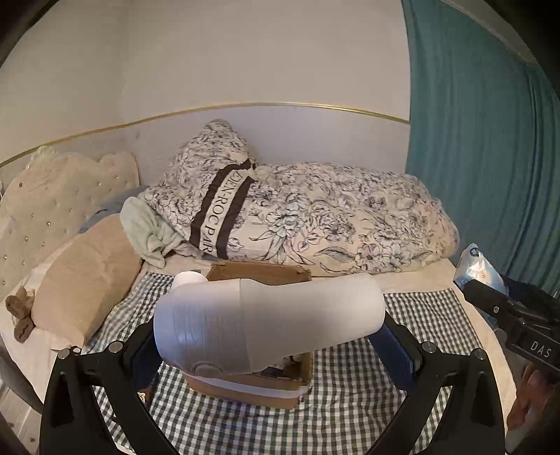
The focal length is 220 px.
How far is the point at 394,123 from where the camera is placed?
3.329 feet

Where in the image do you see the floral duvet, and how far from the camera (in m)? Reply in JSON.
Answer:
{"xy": [349, 220], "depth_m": 0.693}

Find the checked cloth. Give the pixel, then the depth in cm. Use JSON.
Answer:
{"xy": [349, 413], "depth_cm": 30.0}

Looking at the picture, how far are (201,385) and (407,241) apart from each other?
2.437 feet

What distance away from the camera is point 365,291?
86 mm

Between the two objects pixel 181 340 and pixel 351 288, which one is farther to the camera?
pixel 351 288

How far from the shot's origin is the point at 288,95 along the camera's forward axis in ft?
3.503

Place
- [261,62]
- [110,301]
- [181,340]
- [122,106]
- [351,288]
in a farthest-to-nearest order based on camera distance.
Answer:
[122,106] > [261,62] > [110,301] > [351,288] > [181,340]

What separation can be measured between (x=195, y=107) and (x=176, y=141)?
0.894 feet

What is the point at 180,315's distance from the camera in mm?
71

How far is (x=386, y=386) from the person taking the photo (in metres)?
0.333

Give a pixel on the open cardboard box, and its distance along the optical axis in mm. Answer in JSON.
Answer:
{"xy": [258, 385], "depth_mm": 262}

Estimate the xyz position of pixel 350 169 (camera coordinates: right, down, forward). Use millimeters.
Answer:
(359, -323, 902)

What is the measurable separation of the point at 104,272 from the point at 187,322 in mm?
667

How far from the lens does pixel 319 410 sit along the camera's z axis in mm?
316

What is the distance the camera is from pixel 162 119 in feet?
4.019

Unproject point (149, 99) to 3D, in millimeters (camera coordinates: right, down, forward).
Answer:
(-908, -1046, 1160)

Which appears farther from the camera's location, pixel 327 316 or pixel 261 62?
pixel 261 62

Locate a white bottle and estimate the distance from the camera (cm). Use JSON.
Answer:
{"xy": [269, 320], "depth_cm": 7.5}

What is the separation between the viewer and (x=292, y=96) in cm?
106.6

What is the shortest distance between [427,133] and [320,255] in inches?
47.37
